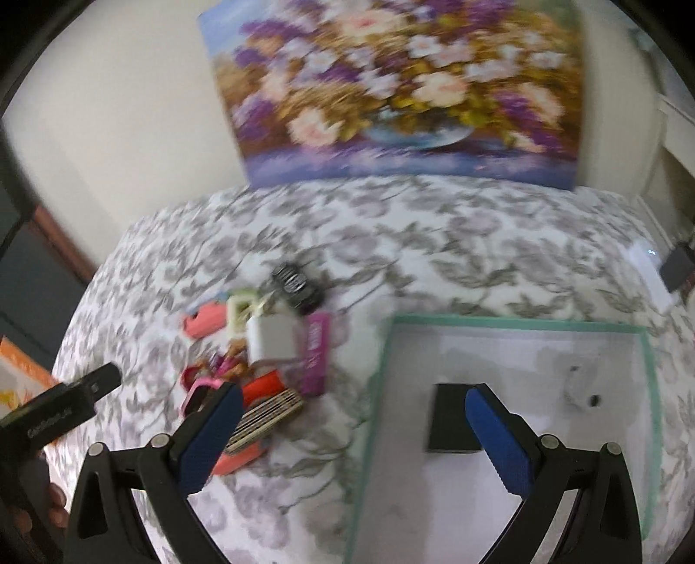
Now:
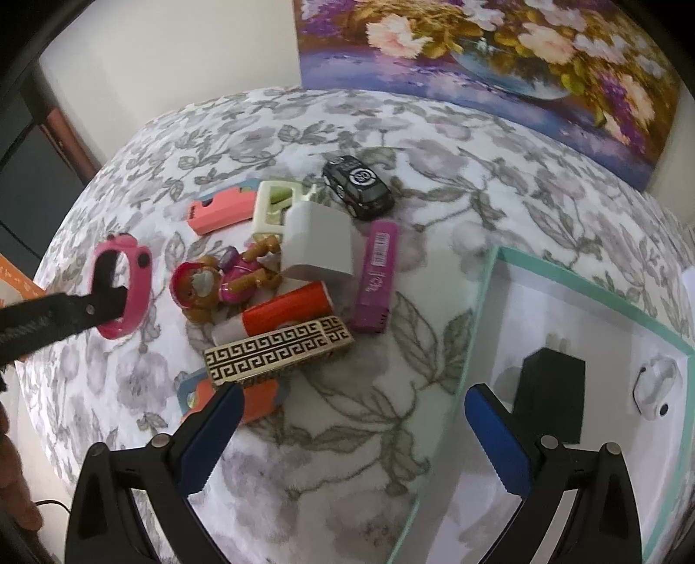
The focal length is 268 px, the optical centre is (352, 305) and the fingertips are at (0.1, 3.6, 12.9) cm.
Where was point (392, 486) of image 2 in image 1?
[348, 496]
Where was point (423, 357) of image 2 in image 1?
[353, 406]
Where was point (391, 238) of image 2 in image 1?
[323, 324]
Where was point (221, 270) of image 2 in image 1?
[213, 369]
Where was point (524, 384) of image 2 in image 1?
[430, 412]
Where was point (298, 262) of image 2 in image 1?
[259, 358]
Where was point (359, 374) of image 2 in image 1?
[313, 423]
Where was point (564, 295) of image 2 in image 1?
[467, 333]
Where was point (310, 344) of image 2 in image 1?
[275, 410]
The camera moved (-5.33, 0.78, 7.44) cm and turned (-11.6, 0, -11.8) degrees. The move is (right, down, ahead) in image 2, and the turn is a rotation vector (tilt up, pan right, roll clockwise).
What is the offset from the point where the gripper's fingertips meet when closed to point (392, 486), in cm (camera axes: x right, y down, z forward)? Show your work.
Match in image 1: (348, 496)
Lens distortion: too large to triangulate
Depth ≈ 12.3 cm
Right of the camera ≈ 2.3 cm
Down from the camera ≈ 10.1 cm
Offset = (right, down, depth) − fingertips = (2.3, 10.1, 12.3) − (0.1, 3.6, 12.9) = (2.2, 6.5, -0.6) cm
Between the fingers? no
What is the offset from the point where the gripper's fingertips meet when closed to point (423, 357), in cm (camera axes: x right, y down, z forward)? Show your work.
Match in image 1: (353, 406)
Lens distortion: small
Without the rotation = (353, 406) rotated by (11.6, 0, 11.8) degrees = (339, 346)
Parallax in x = 339 − 423 = -84 px
Pixels from centre = 339 − 352 = -13 px
Depth = (focal length × move right − pixels from centre × move ahead) / parallax = (268 × (-5.33) − (-13) × 7.44) / (-84) = (-1428.44 − (-96.72)) / (-84) = -1331.72 / (-84) = 15.9 cm
Right of the camera ≈ 4.4 cm
Down from the camera ≈ 3.2 cm
Offset = (right, down, depth) − fingertips = (4.4, 3.2, 15.9) − (0.1, 3.6, 12.9) = (4.3, -0.4, 3.0) cm
Between the fingers? no
